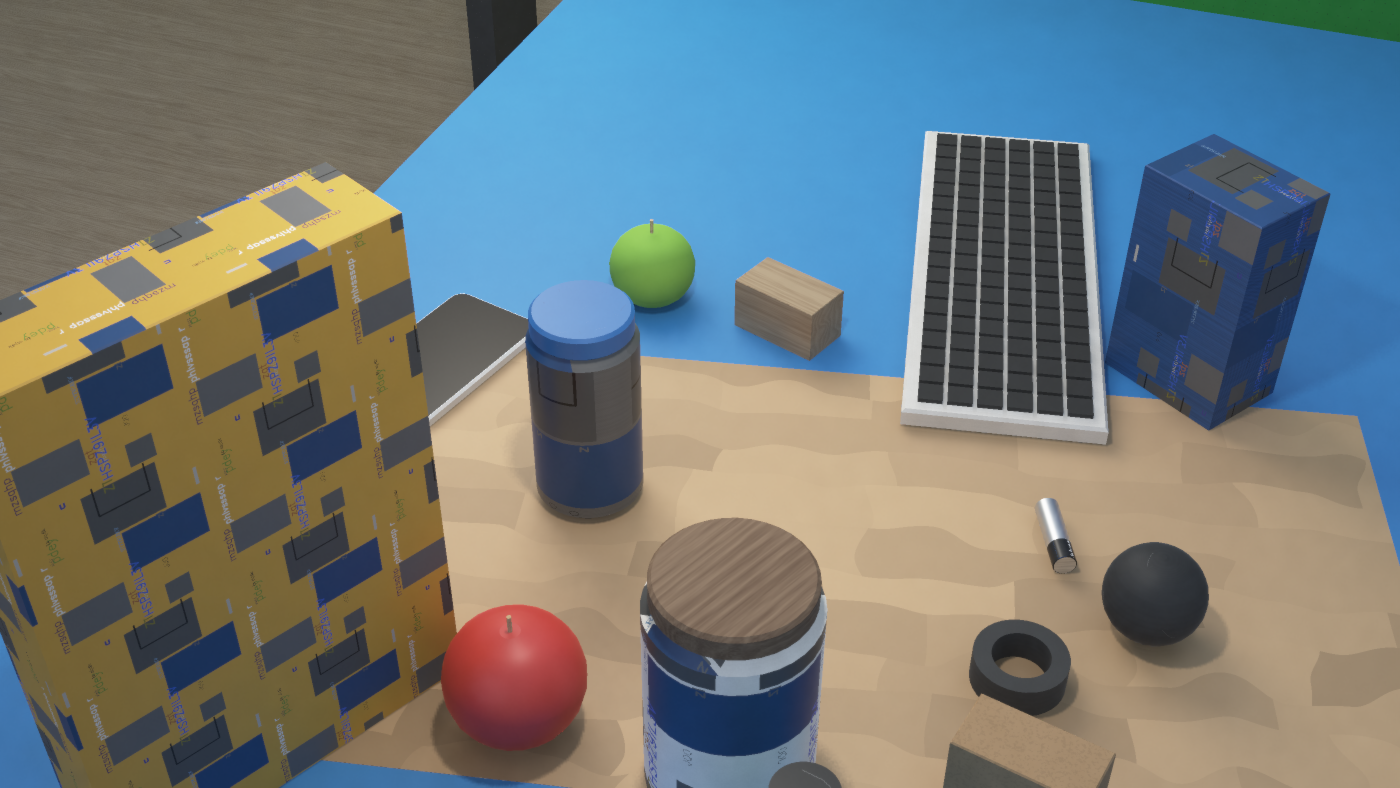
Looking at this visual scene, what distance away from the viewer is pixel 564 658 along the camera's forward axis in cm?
81.9

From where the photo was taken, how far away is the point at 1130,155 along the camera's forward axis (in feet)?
4.31

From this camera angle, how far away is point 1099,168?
1298 millimetres

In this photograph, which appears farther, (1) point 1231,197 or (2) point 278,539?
(1) point 1231,197

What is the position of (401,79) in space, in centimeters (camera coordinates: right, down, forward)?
(-54.3, -57.2, 297.0)

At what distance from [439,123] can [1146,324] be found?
6.512ft

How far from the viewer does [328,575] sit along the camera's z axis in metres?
0.78

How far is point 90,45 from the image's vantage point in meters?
3.07

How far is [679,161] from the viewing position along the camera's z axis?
4.276ft

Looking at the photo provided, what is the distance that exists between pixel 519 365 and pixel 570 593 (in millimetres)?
216

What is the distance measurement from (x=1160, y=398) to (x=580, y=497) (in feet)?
1.29

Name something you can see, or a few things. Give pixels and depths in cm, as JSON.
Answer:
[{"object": "box", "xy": [1213, 278], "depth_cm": 99.5}, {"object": "battery", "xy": [1055, 536], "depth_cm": 95.2}]

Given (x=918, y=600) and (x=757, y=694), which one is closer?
(x=757, y=694)

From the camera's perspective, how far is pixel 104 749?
2.390 feet

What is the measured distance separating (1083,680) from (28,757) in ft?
1.83

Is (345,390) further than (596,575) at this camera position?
No

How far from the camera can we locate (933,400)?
104.5cm

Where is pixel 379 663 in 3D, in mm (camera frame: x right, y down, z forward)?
(-164, 138, 838)
